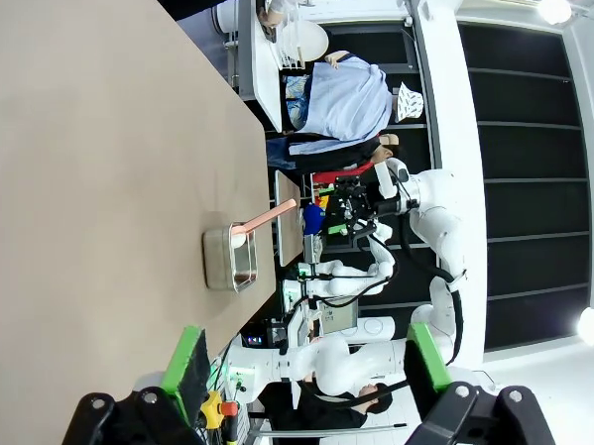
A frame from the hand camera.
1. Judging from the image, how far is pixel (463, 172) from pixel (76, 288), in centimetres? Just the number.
470
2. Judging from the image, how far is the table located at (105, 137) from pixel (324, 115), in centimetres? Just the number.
182
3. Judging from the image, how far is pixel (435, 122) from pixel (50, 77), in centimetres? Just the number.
473
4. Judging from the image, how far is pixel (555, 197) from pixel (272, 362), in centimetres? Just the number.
486
